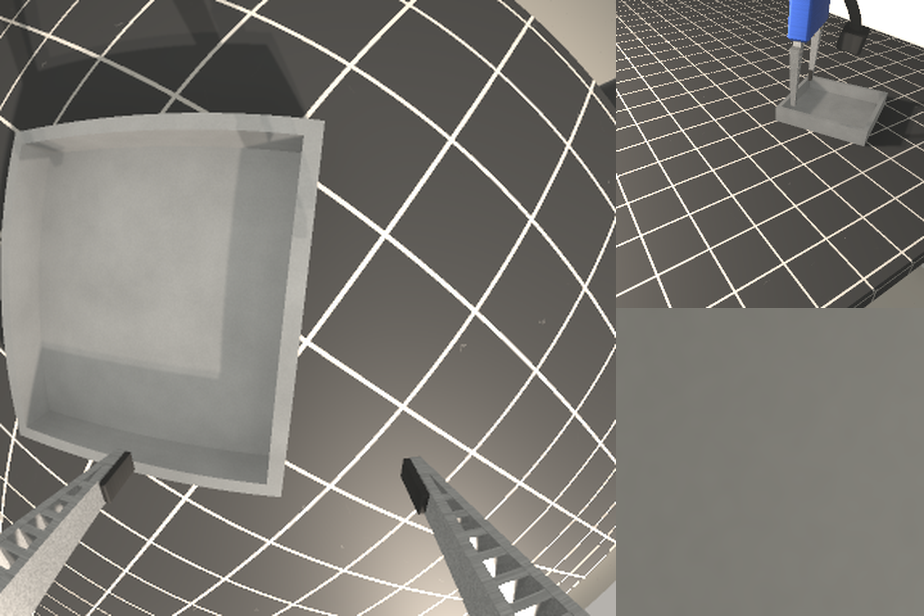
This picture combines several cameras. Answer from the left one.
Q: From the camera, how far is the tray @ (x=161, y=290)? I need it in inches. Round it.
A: Around 5 in
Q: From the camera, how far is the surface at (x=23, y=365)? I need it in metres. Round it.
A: Around 0.12 m
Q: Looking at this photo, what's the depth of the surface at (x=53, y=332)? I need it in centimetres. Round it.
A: Around 14 cm
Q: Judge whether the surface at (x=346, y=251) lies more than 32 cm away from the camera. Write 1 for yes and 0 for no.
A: 0
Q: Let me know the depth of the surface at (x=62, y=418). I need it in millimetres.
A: Around 142 mm
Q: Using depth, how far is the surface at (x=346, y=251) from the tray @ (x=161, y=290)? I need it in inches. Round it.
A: Around 3 in
